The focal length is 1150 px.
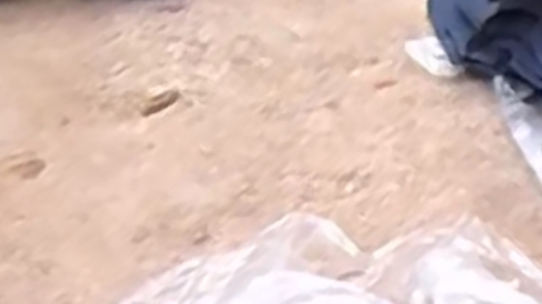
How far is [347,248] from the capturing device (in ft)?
3.935

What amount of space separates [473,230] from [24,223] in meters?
0.510

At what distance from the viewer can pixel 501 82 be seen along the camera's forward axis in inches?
54.90

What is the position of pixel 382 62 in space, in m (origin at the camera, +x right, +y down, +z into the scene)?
(0.144, -0.115, 1.480)

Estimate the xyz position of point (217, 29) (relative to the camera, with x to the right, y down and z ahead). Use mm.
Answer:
(-72, -165, 1554)

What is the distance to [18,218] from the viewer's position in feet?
4.407

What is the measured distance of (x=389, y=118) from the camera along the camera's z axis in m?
1.397

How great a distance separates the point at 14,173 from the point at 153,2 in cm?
35.2

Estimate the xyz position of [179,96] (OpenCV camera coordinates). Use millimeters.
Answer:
(-115, -71, 1462)

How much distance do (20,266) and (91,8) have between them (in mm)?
472

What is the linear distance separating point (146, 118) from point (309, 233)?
1.078ft

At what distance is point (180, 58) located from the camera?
4.983 ft

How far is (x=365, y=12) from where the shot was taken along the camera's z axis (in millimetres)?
1575

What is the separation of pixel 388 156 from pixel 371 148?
0.077 ft

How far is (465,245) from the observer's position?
1.149 metres

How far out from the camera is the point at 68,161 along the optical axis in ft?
4.571

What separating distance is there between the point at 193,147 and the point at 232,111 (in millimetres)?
83

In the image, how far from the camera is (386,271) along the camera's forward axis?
1.149 meters
